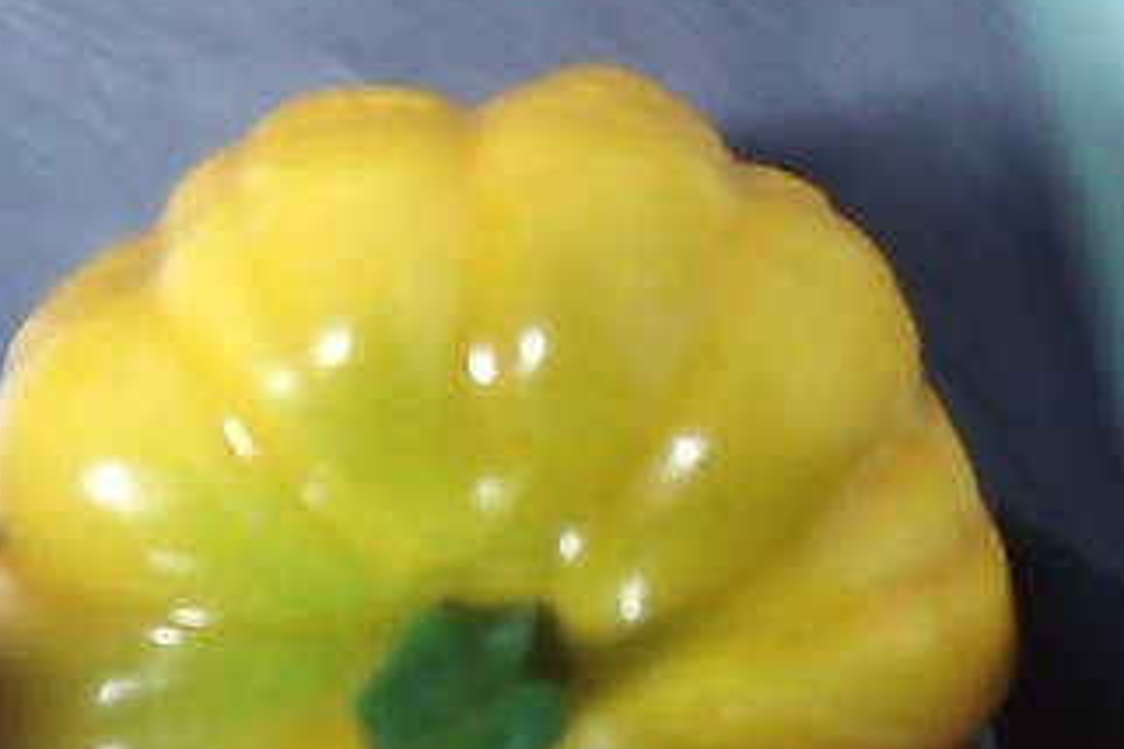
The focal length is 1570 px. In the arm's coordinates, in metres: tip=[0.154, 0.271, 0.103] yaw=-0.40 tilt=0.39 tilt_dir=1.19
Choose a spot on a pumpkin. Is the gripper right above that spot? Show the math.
Pumpkin: pixel (488, 558)
Where the gripper would land: (488, 576)
Gap right in the picture: about 0.000 m
Gap up in the picture: about 0.008 m
Picture right, in the arm's axes = (cos(yaw), sin(yaw)) = (cos(-0.40), sin(-0.40)) = (0.921, -0.389)
Picture up, in the arm's axes = (-sin(yaw), cos(yaw)) = (0.389, 0.921)
Move = gap right * picture right + gap up * picture up = 0.000 * (0.921, -0.389) + 0.008 * (0.389, 0.921) = (0.003, 0.007) m
Goal = tip + move = (0.154, 0.271) + (0.003, 0.007) = (0.157, 0.278) m
Distance to move = sqrt(0.003^2 + 0.007^2) = 0.008 m
Lined up (within 0.02 m)? 0.008 < 0.02, so yes
